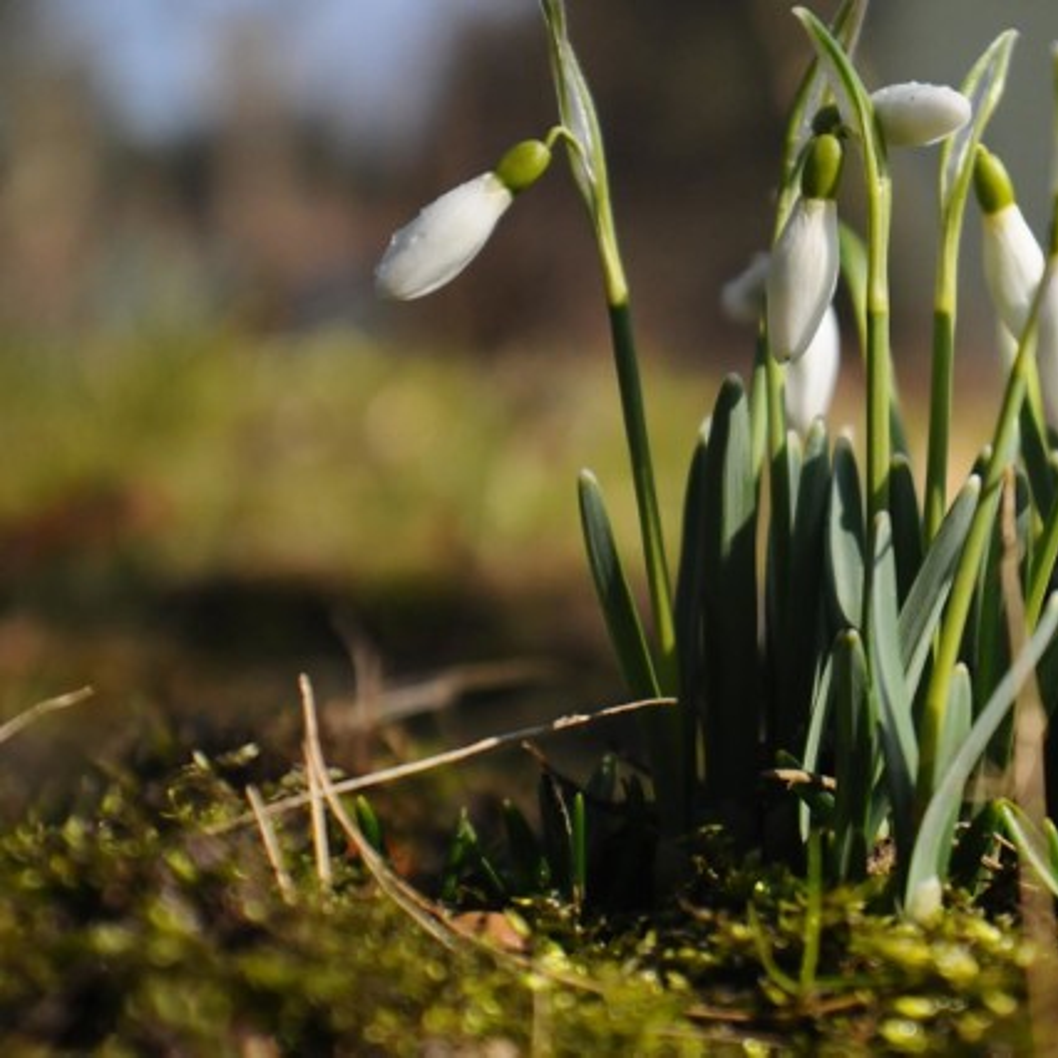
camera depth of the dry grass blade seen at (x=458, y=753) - 28 cm.
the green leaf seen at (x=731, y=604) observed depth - 30 cm.
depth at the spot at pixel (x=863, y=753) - 28 cm.
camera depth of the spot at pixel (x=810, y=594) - 30 cm.
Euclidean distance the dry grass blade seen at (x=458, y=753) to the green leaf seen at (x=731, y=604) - 4 cm.
